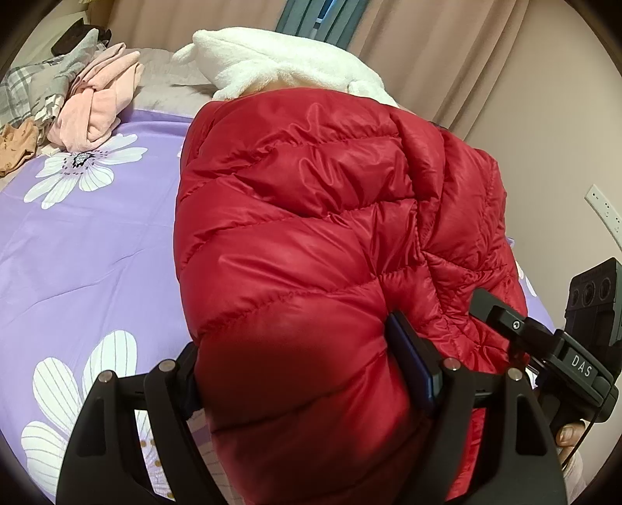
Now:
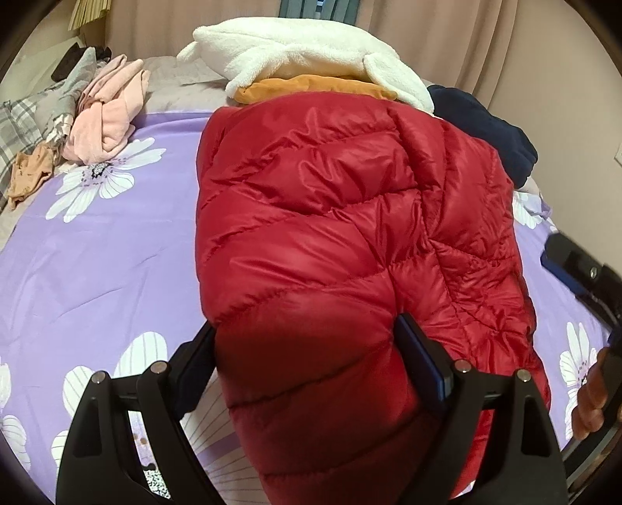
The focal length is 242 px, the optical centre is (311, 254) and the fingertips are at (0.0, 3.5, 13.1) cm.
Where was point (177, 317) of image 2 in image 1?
[152, 315]
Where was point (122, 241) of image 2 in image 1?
[98, 237]
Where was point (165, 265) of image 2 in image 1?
[141, 266]
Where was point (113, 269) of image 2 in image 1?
[88, 263]
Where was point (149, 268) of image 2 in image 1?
[124, 267]
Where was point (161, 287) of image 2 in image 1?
[135, 287]
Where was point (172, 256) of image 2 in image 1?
[149, 258]
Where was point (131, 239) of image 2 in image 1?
[107, 236]
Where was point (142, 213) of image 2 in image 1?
[120, 213]
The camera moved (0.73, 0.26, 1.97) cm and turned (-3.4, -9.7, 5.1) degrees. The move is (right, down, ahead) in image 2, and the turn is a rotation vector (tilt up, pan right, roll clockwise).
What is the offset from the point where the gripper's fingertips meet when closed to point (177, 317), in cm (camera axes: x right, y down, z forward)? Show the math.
In image 1: (152, 315)
Lens distortion: too large to triangulate
Estimated depth ~ 16.8 cm
Right of the camera ~ -10.9 cm
Down from the camera ~ 5.1 cm
From the fingertips = (right, down, depth) - fingertips = (-10.9, 5.1, 16.8) - (0.0, 3.5, 13.1) = (-10.9, 1.6, 3.7) cm
Between the fingers? no
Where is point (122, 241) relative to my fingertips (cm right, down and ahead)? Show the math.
In image 1: (98, 237)
Lens distortion: too large to triangulate
Estimated depth ~ 20.2 cm
Right of the camera ~ -20.5 cm
Down from the camera ~ -1.5 cm
From the fingertips = (right, down, depth) - fingertips = (-20.5, -1.5, 20.2) - (0.0, 3.5, 13.1) = (-20.5, -5.0, 7.1) cm
Between the fingers? no
